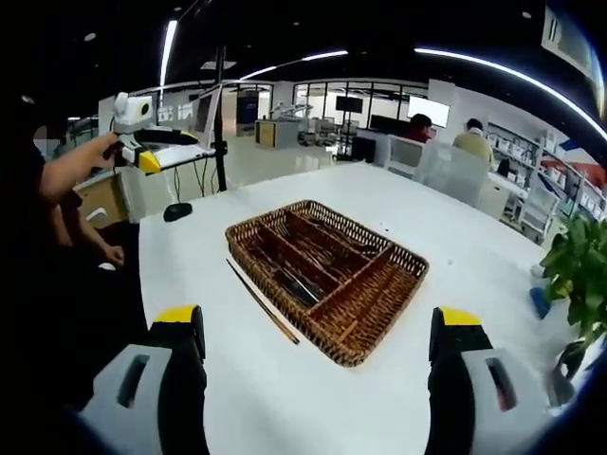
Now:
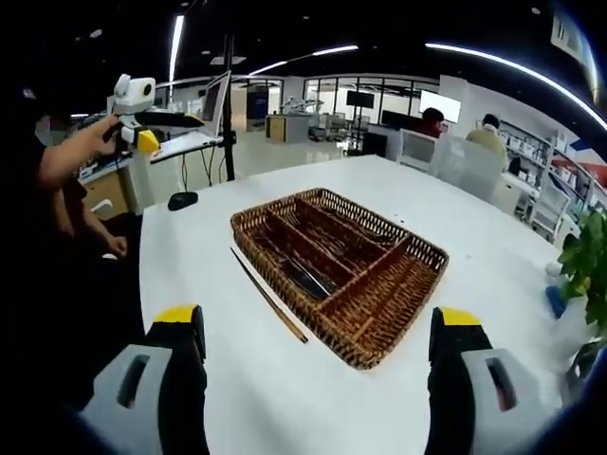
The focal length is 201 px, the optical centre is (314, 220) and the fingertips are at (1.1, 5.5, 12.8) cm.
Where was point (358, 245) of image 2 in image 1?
[345, 254]
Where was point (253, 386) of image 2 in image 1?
[250, 387]
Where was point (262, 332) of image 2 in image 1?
[258, 335]
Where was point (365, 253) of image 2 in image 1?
[351, 262]
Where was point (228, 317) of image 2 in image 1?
[226, 323]
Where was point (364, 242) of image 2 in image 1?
[349, 252]
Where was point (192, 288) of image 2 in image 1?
[191, 297]
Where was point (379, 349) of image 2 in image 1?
[362, 348]
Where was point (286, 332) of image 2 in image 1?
[280, 335]
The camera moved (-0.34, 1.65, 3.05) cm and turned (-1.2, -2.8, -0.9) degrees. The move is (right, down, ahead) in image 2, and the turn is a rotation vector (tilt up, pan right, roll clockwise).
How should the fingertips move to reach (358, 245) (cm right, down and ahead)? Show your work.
Match in image 1: (345, 254)
Lens distortion: small
With the camera's turn undone = (345, 254) rotated by (1.2, 2.8, 0.9) degrees = (355, 251)
Parallax in y = 251 - 245 = 6 px, too small to triangulate
Estimated depth ≈ 36.3 cm
Right of the camera ≈ 8.3 cm
Down from the camera ≈ 4.5 cm
From the fingertips = (right, down, depth) - fingertips = (8.3, 4.5, 36.3) - (1.1, 5.5, 12.8) = (7.2, -1.0, 23.5) cm
Between the fingers? no
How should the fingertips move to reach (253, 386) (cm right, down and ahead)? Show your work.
Match in image 1: (250, 387)
Lens distortion: too large to triangulate
Estimated depth ≈ 16.4 cm
Right of the camera ≈ -7.0 cm
Down from the camera ≈ 19.2 cm
From the fingertips = (right, down, depth) - fingertips = (-7.0, 19.2, 16.4) - (1.1, 5.5, 12.8) = (-8.1, 13.7, 3.6) cm
Between the fingers? no
